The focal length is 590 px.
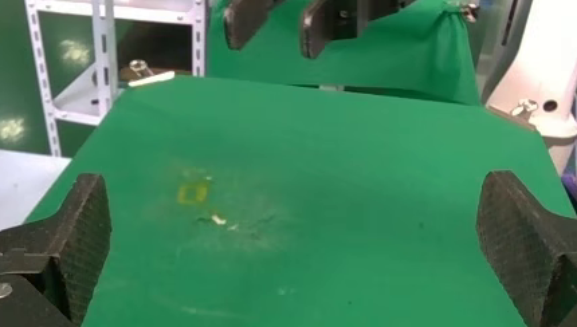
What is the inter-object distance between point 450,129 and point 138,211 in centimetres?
43.6

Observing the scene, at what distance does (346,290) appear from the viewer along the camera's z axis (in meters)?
0.55

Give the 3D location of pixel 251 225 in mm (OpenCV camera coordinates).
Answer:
(-39, 64, 606)

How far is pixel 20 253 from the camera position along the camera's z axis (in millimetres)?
117

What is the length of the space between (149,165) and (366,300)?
296 mm

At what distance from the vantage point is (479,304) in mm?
549

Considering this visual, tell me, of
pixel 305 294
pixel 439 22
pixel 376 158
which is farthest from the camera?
pixel 439 22

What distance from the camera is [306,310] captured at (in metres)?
0.52

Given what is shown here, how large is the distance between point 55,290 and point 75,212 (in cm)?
2.0

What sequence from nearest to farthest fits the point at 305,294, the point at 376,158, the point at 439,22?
the point at 305,294, the point at 376,158, the point at 439,22

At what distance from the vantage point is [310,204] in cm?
64.6

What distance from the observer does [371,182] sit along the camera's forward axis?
2.256 feet

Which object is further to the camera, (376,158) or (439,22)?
(439,22)

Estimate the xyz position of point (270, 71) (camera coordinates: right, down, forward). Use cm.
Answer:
(-4.4, -21.3, 134.8)

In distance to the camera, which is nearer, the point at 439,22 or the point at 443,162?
the point at 443,162

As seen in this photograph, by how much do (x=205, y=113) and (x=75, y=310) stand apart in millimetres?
666

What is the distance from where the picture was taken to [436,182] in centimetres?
70.0

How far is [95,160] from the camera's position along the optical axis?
0.67m

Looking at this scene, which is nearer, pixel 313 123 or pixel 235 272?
pixel 235 272

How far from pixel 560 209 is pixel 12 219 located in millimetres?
664

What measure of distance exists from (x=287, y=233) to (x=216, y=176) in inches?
4.76

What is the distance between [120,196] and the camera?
2.047 ft

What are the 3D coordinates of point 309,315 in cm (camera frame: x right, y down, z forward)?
(1.7, 13.4, 51.9)
